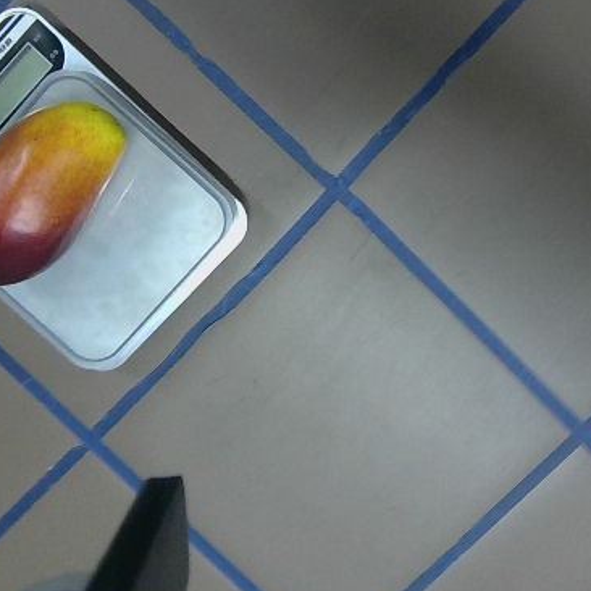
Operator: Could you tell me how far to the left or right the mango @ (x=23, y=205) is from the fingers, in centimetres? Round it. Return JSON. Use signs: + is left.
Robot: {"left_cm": 19}
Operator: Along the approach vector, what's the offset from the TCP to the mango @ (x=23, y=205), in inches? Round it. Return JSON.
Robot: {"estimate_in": 10}
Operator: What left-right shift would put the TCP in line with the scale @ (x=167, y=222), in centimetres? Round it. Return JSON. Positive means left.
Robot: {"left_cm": 13}
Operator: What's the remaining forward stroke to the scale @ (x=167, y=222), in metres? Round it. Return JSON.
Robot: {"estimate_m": 0.31}
